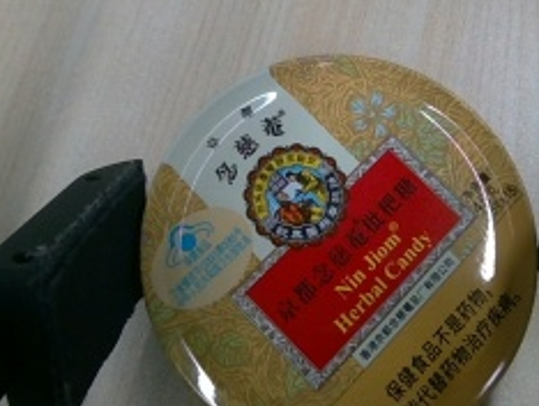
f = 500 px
length estimate for the red label @ (321, 294) ... 3.6 centimetres
the red label @ (321, 294) measured width ... 1.5 centimetres
the round herbal candy tin @ (339, 229) camera range ... 8.8 centimetres
